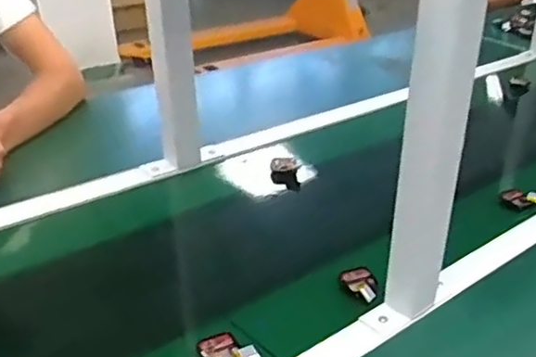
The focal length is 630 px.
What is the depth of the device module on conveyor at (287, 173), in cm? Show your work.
Edge pixels: (288, 156), (288, 189)
True size ≈ 4.9 cm
Size in the image = 189 - 156 = 33 px
Distance from the camera = focal length * true size / size in the image = 630 * 4.9 / 33 = 93.5 cm
